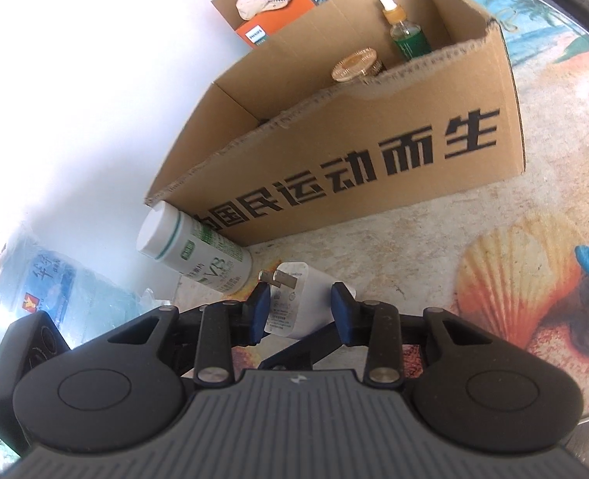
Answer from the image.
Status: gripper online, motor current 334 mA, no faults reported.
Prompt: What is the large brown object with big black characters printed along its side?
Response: It is an open cardboard box.

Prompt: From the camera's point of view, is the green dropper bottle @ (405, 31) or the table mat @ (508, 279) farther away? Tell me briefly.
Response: The green dropper bottle is further away.

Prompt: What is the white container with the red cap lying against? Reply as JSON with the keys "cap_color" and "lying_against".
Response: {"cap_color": "white, not red", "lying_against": "the side of the cardboard box"}

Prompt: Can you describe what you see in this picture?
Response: A black gripper is at a small white block-shaped object on a seashell-patterned surface, beside a white-capped container and an open cardboard box with small containers inside.

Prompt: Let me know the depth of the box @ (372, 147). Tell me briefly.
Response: Roughly 155 millimeters.

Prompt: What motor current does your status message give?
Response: The motor current is 334 mA.

